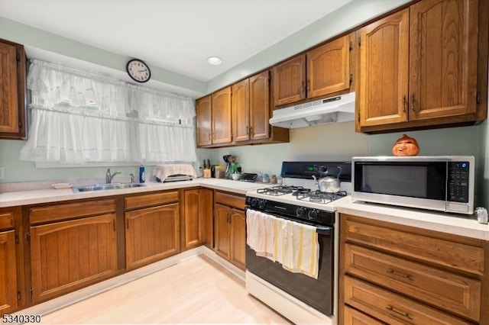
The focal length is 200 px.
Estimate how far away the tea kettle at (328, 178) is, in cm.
174.7
